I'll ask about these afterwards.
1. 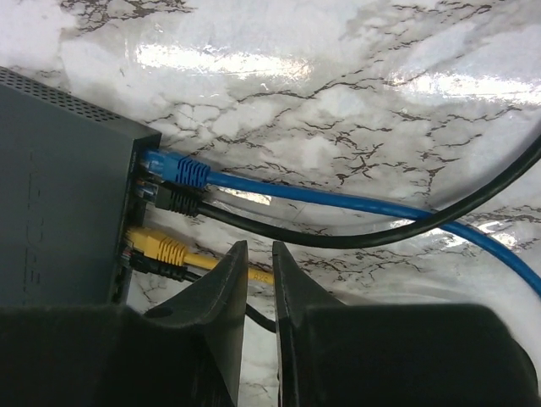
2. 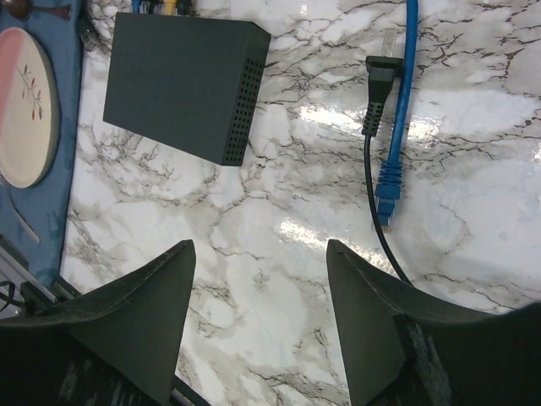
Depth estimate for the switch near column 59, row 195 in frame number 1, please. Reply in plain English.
The distance between the lens and the switch near column 59, row 195 in frame number 1 is 17.1 cm.
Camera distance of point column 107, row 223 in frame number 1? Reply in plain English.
Point column 107, row 223 in frame number 1 has a depth from the camera of 17.1 cm.
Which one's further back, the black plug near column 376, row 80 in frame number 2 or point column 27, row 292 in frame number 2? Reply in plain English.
Between point column 27, row 292 in frame number 2 and the black plug near column 376, row 80 in frame number 2, the one that lies farther from the camera is point column 27, row 292 in frame number 2.
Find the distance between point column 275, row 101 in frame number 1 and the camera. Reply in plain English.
From the lens, point column 275, row 101 in frame number 1 is about 15.8 cm away.
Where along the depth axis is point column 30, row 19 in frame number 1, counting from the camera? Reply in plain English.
Point column 30, row 19 in frame number 1 sits 17.1 cm from the camera.
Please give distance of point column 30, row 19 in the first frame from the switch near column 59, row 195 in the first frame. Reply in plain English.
A straight line from point column 30, row 19 in the first frame to the switch near column 59, row 195 in the first frame would be 9.2 cm long.
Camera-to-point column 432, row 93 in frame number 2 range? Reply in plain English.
The depth of point column 432, row 93 in frame number 2 is 18.6 cm.
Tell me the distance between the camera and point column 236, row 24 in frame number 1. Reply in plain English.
The depth at point column 236, row 24 in frame number 1 is 15.1 cm.
